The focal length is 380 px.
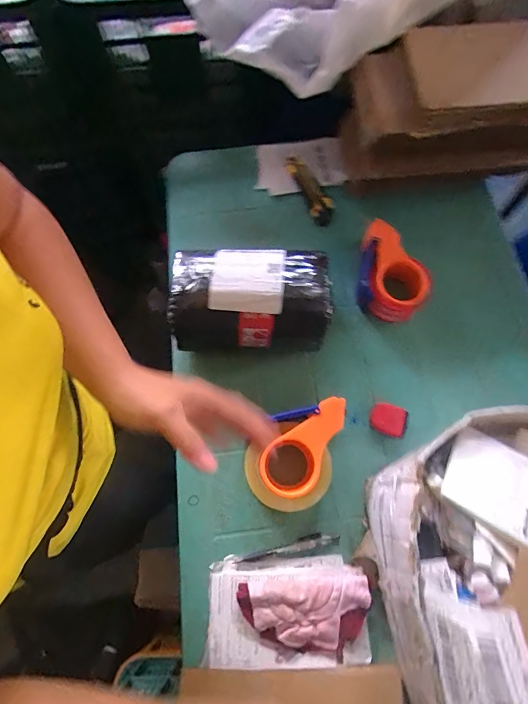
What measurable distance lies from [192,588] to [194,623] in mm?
38

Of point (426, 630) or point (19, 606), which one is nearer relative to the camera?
point (426, 630)

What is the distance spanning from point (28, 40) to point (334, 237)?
2.301ft

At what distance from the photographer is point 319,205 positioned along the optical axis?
697 mm

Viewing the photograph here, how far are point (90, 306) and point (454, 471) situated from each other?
41.1 centimetres

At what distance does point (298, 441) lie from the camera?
20.19 inches

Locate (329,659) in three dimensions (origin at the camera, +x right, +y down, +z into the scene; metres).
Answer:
(0.080, 0.374, 0.458)

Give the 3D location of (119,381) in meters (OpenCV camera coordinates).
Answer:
(-0.118, 0.024, 0.306)

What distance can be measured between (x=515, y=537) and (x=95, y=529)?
1021mm

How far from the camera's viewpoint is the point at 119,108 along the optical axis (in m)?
0.845

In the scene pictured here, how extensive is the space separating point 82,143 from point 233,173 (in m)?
0.444

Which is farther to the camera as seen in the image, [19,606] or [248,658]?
[19,606]

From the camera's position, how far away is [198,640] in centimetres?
46.6

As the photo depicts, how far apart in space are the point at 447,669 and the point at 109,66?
109.3 centimetres

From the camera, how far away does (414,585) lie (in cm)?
36.8

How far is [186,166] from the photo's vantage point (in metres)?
0.762

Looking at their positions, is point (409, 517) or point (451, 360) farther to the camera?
point (451, 360)

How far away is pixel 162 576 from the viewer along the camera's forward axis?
37.70 inches

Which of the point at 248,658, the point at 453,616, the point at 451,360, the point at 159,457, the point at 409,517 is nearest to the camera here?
the point at 453,616

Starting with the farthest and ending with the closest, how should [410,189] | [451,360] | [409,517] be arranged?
[410,189] > [451,360] > [409,517]

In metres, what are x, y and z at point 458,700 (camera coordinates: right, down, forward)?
(0.164, 0.294, 0.317)

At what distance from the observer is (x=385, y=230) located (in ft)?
2.053

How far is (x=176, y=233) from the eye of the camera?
0.674 meters
